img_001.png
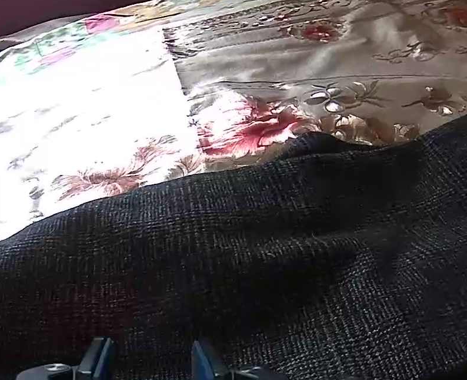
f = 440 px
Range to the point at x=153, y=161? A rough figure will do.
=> The distance between the lens and the point at x=153, y=161 is 14 in.
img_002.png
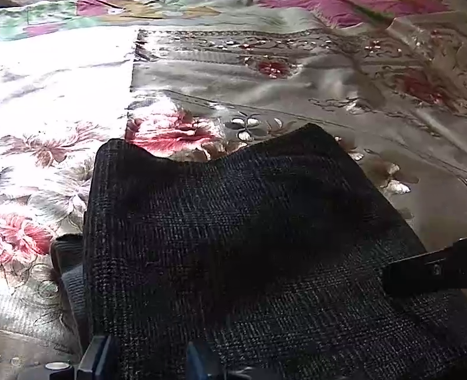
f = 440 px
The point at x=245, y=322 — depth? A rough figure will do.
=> From the lens, the point at x=245, y=322 is about 7 in away.
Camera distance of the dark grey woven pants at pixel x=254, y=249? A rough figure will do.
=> Looking through the camera, the dark grey woven pants at pixel x=254, y=249 are about 9 in away.
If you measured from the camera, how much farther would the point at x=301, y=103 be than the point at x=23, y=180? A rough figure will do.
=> Relative to the camera, the point at x=301, y=103 is deeper than the point at x=23, y=180 by 9 in.
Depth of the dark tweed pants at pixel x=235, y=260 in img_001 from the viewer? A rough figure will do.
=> From the lens, the dark tweed pants at pixel x=235, y=260 in img_001 is about 7 in away.
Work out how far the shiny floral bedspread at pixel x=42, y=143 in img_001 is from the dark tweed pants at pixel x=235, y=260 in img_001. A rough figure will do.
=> The Euclidean distance from the shiny floral bedspread at pixel x=42, y=143 in img_001 to the dark tweed pants at pixel x=235, y=260 in img_001 measures 12 in.
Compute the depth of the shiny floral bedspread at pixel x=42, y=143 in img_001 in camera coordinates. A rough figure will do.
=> As far as I can tell, the shiny floral bedspread at pixel x=42, y=143 in img_001 is 17 in from the camera.
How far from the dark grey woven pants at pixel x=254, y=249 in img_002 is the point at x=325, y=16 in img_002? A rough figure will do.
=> The point at x=325, y=16 in img_002 and the dark grey woven pants at pixel x=254, y=249 in img_002 are 34 in apart.
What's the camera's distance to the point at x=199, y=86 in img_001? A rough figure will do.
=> Along the camera's viewing axis, the point at x=199, y=86 in img_001 is 18 in out.
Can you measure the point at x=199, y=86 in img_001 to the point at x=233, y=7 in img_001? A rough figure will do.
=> The direct distance between the point at x=199, y=86 in img_001 and the point at x=233, y=7 in img_001 works out to 16 in.
